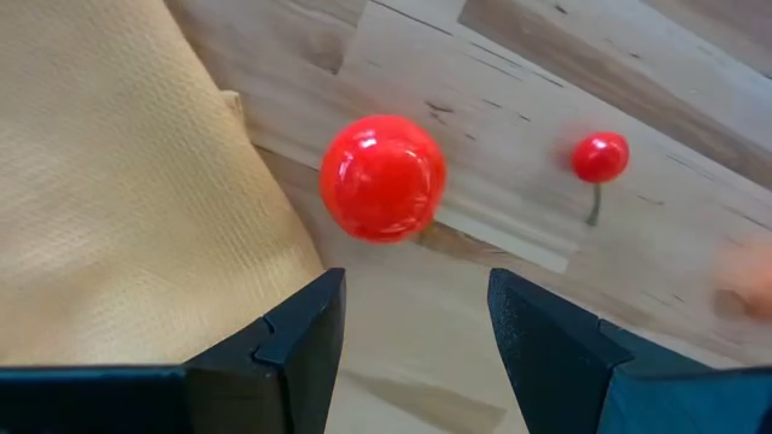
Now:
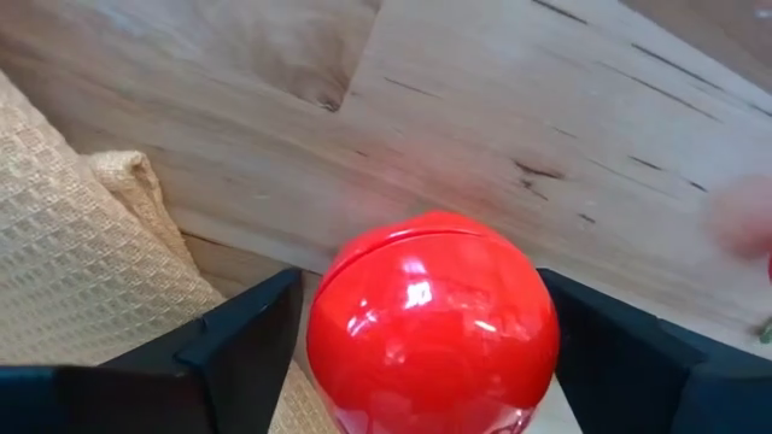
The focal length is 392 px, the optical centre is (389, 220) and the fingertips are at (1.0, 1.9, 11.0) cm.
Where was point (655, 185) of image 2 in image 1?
[502, 117]
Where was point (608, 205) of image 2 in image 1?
[479, 128]
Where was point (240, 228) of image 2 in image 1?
[285, 142]
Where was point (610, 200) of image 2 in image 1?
[480, 126]
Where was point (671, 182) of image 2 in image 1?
[510, 116]
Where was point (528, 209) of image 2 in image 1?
[437, 130]
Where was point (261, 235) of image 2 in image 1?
[295, 146]
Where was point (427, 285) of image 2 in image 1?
[377, 140]
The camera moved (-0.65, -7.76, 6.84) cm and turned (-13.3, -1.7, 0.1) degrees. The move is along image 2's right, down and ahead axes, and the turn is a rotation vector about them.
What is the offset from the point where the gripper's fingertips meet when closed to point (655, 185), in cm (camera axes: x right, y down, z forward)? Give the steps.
Match in image 1: (502, 117)
Lens distortion: small
Without the rotation = (502, 117) rotated by (13.3, 1.7, -0.1) degrees = (526, 10)
Parallax in y = 10 − 185 = -175 px
Pixels from centre = 10 − 220 = -210 px
Depth = (focal length × move down − pixels from centre × move ahead) ÷ parallax = (392 × (-7.76) − (-210) × 6.84) ÷ (-175) = (-3041.92 − (-1436.4)) ÷ (-175) = -1605.52 ÷ (-175) = 9.2 cm
Right of the camera = (x − centre x) × depth ÷ focal length = (655 − 389) × 9.2 ÷ 392 = 6.2 cm
Down from the camera = (y − centre y) × depth ÷ focal length = (185 − 220) × 9.2 ÷ 392 = -0.8 cm
Offset = (right, down, depth) − fingertips = (6.2, -0.8, 9.2) − (1.0, 1.9, 11.0) = (5.2, -2.7, -1.8) cm
Would the fingertips close on that exact spot? no
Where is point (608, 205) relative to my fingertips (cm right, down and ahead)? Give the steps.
Match in image 1: (479, 128)
Lens distortion: small
Without the rotation = (479, 128) rotated by (13.3, 1.7, -0.1) degrees = (500, 23)
Parallax in y = 23 − 205 = -182 px
Pixels from centre = 23 − 220 = -197 px
Depth = (focal length × move down − pixels from centre × move ahead) ÷ parallax = (392 × (-7.76) − (-197) × 6.84) ÷ (-182) = (-3041.92 − (-1347.48)) ÷ (-182) = -1694.44 ÷ (-182) = 9.3 cm
Right of the camera = (x − centre x) × depth ÷ focal length = (608 − 389) × 9.3 ÷ 392 = 5.2 cm
Down from the camera = (y − centre y) × depth ÷ focal length = (205 − 220) × 9.3 ÷ 392 = -0.4 cm
Offset = (right, down, depth) − fingertips = (5.2, -0.4, 9.3) − (1.0, 1.9, 11.0) = (4.2, -2.3, -1.7) cm
Would the fingertips close on that exact spot? no
